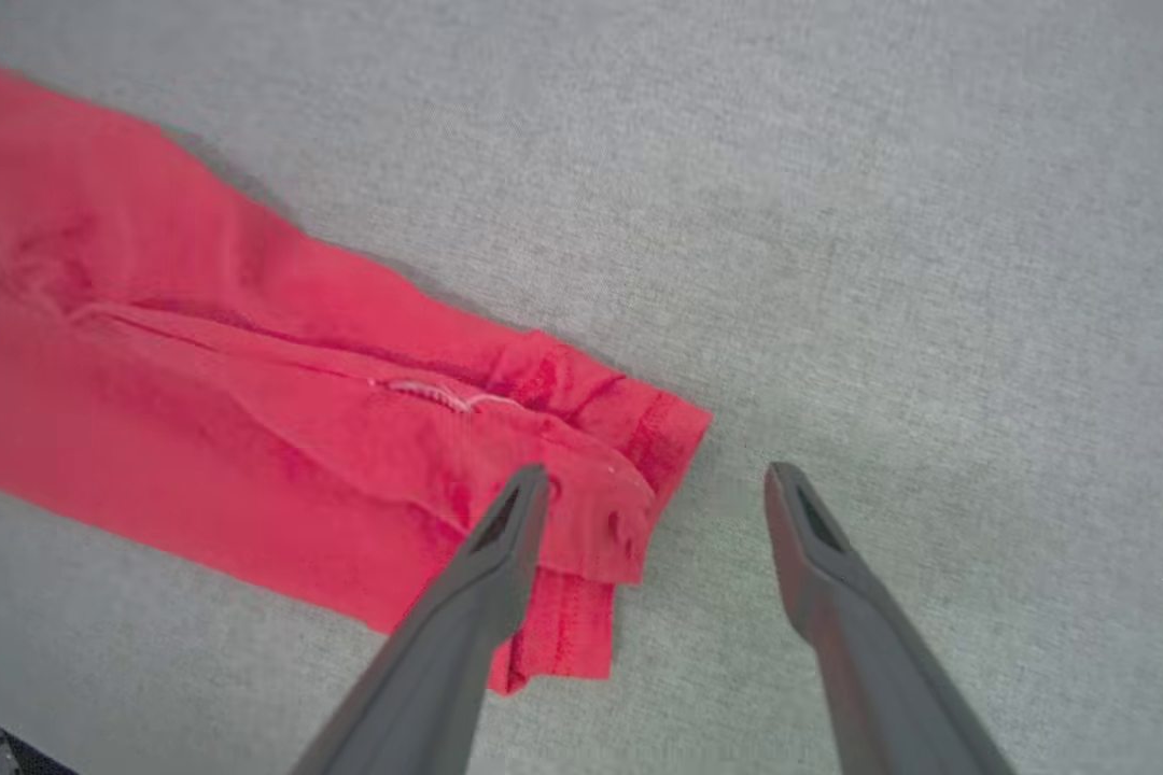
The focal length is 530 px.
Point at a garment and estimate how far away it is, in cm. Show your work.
Location: (224, 394)
Edge pixels: (202, 563), (329, 244)
Size in the image = √((329 - 202)² + (563 - 244)²) = 343 px
Physical size ≈ 11.1 cm
Depth = focal length × physical size / size in the image = 530 × 11.1 / 343 = 17.2 cm
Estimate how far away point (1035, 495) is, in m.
0.17
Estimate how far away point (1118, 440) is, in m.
0.17
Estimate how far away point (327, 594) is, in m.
0.17
